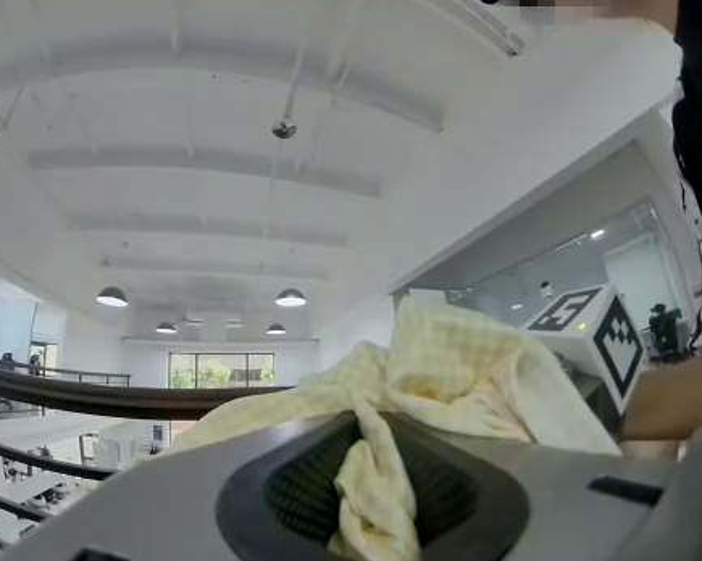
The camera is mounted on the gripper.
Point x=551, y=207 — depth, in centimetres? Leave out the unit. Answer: 296.0
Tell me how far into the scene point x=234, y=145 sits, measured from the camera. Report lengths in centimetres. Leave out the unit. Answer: 290.1
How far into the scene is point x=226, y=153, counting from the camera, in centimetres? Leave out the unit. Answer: 299.8
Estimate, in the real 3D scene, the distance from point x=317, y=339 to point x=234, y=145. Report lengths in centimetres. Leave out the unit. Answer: 531.6
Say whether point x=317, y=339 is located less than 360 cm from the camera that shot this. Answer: no
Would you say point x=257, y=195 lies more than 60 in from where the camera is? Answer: yes
